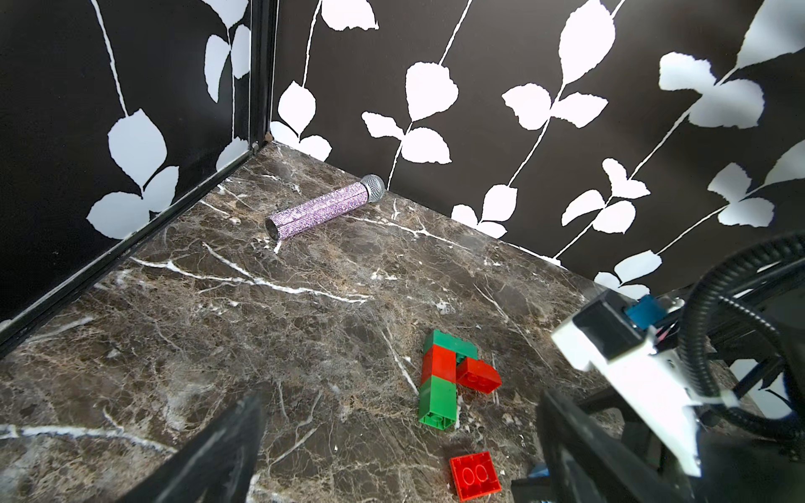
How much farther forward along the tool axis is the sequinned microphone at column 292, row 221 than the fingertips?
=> 31.5 cm
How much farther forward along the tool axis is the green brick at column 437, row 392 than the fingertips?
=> 14.7 cm
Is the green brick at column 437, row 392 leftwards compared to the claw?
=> no
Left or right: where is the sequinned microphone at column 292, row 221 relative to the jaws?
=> left
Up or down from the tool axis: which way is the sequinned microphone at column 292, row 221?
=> down
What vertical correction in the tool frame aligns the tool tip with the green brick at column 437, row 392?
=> down: 19.0 cm
